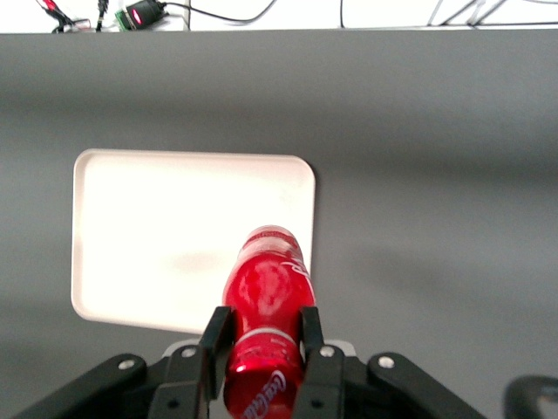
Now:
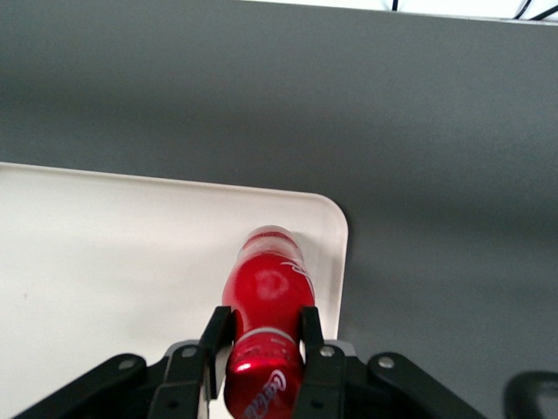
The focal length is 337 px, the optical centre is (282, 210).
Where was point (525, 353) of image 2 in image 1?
[438, 255]
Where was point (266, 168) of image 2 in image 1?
[260, 141]
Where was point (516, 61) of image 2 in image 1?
[428, 54]
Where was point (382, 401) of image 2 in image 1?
on the gripper
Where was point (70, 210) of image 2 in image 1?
[137, 177]
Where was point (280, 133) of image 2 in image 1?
[268, 117]
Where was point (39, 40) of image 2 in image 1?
[109, 67]
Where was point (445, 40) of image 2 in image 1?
[378, 43]
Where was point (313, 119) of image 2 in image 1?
[289, 105]
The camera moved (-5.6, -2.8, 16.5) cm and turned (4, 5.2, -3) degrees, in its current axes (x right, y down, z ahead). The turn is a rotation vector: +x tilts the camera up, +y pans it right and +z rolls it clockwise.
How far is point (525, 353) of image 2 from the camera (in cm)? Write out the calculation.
In image 1: (438, 255)
Lens distortion: small
Without the rotation = (438, 255) rotated by (-4, -5.2, 3) degrees = (401, 284)
Shift in x = 401 - 525 = -124 px
Pixels from centre = 401 - 282 = 119 px
Depth = (focal length * move right - pixels from centre * move ahead) / shift = (337 * (-5.6) - 119 * 16.5) / (-124) = (-1887.2 - 1963.5) / (-124) = -3850.7 / (-124) = 31.1 cm
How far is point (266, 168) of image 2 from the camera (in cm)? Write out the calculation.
In image 1: (260, 141)
Lens distortion: small
Without the rotation = (260, 141) rotated by (-4, -5.2, 3) degrees = (233, 163)
Shift in x = 233 - 266 = -33 px
Pixels from centre = 233 - 282 = -49 px
Depth = (focal length * move right - pixels from centre * move ahead) / shift = (337 * (-5.6) - (-49) * 16.5) / (-33) = (-1887.2 - (-808.5)) / (-33) = -1078.7 / (-33) = 32.7 cm
